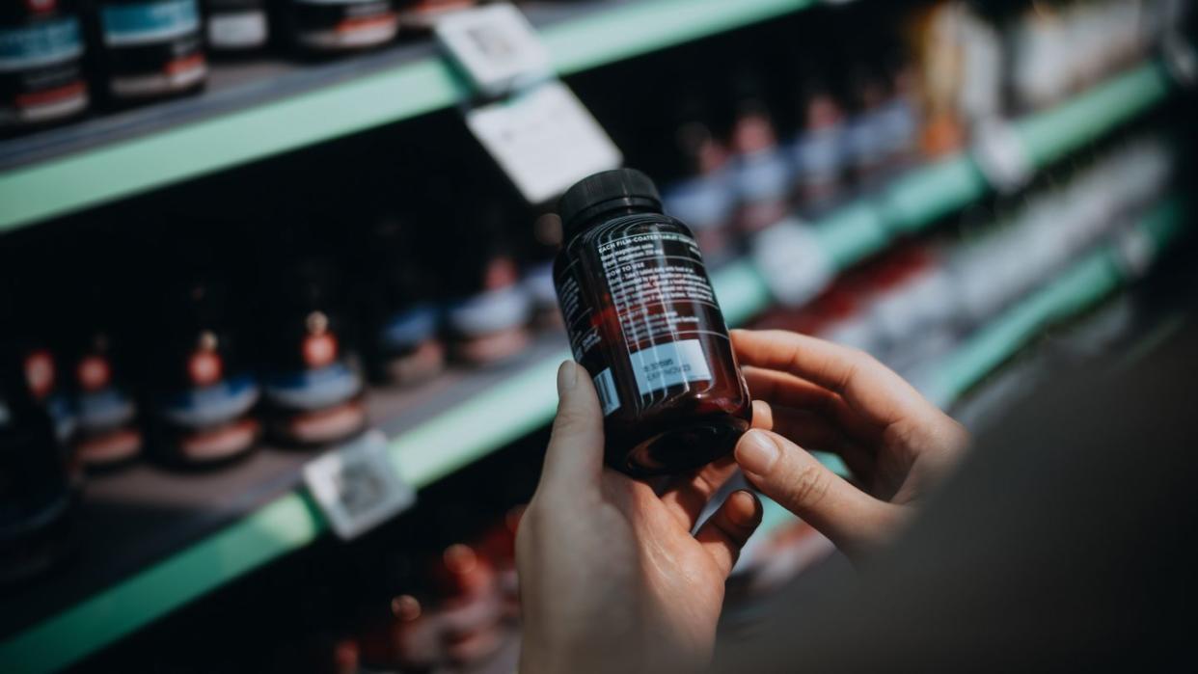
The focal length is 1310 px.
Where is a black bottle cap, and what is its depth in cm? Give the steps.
Pixel: (605, 197)
Edge pixels: (558, 212), (652, 182)
Apparent size = √((652 - 558)² + (212 - 182)²) = 99 px
Physical size ≈ 3.8 cm
Depth = focal length · physical size / apparent size = 1310 · 3.8 / 99 = 50.3 cm
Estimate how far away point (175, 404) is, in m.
0.645
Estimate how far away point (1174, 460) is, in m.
0.280
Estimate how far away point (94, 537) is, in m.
0.598
